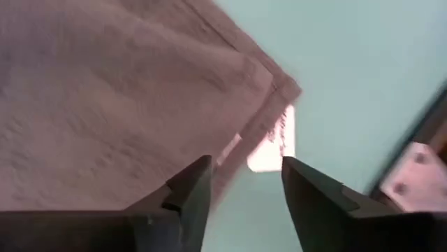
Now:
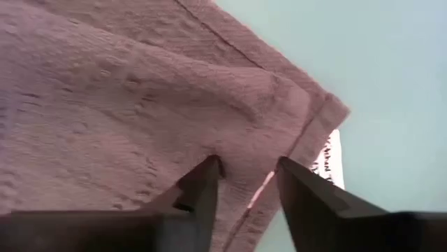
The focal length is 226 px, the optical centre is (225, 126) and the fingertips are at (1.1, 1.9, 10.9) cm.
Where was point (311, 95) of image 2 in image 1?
[273, 75]
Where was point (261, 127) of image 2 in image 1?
[231, 98]
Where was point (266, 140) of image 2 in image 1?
[235, 108]
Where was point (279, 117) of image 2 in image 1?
[247, 91]
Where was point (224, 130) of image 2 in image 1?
[201, 97]
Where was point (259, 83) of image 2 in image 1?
[233, 61]
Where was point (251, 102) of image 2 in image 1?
[225, 76]
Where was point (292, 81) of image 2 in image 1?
[260, 63]
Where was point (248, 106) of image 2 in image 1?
[223, 80]
